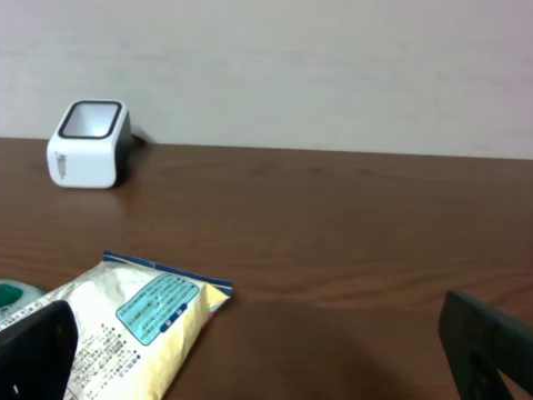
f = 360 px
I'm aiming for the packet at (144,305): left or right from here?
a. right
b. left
b
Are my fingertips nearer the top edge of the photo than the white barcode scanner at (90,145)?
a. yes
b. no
b
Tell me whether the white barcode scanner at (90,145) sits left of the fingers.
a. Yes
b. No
a
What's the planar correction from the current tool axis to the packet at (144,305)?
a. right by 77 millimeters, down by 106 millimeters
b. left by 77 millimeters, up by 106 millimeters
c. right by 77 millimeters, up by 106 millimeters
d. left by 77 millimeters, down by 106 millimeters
d
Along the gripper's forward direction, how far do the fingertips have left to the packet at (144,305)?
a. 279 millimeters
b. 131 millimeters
b
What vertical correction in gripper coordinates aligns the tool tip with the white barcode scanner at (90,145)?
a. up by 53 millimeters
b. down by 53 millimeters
b
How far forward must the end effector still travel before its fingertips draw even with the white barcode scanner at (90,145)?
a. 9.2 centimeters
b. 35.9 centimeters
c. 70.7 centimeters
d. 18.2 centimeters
b
